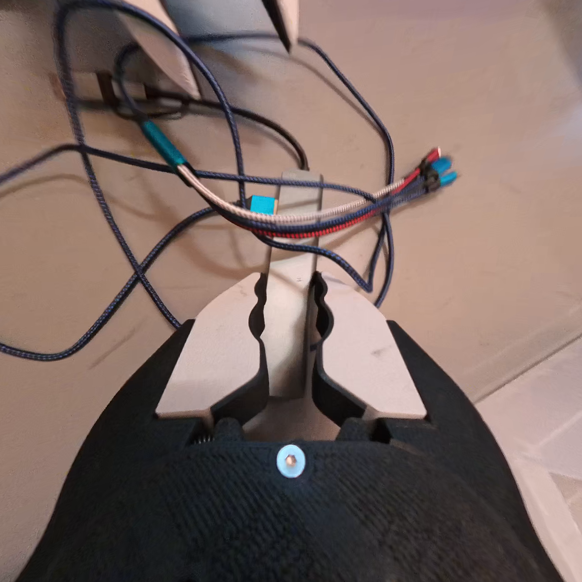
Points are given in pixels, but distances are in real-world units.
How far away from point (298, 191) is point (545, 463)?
234 mm

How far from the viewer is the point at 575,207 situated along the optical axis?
19.9 centimetres

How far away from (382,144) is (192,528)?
0.741 ft

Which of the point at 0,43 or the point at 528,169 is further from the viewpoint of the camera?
the point at 528,169

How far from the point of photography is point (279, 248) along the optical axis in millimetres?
135

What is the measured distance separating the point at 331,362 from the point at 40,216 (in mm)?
184

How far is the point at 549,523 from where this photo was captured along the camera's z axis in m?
0.15

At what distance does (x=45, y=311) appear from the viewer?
134mm

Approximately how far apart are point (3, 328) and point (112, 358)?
58 mm

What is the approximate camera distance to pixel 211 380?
0.07 meters

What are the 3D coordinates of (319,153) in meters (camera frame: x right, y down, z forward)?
(0.021, -0.100, 0.177)

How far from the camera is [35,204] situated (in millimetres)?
144

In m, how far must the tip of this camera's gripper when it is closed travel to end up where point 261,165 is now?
0.09

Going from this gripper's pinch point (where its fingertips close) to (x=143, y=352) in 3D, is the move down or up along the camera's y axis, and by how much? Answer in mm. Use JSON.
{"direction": "down", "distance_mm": 43}

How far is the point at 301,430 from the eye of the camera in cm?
14.1

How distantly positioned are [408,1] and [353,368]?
1.064 feet

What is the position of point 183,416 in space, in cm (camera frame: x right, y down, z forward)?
(-2.7, 3.2, 6.2)

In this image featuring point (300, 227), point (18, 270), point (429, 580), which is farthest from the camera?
point (18, 270)

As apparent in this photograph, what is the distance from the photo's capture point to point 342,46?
19.7 centimetres

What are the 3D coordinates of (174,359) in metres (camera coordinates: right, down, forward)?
(-0.037, 0.022, 0.077)

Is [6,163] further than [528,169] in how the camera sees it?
No

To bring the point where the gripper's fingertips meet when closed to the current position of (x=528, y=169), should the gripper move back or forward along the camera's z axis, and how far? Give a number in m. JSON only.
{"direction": "forward", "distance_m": 0.055}

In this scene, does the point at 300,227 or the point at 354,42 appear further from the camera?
the point at 354,42

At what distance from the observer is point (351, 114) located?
0.19 meters

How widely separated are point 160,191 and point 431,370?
0.17 meters

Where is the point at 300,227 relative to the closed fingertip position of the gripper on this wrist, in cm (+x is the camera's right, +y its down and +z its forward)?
(0.4, -2.2, -2.9)

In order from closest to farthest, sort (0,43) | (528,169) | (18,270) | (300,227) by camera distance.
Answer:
(300,227) < (18,270) < (0,43) < (528,169)
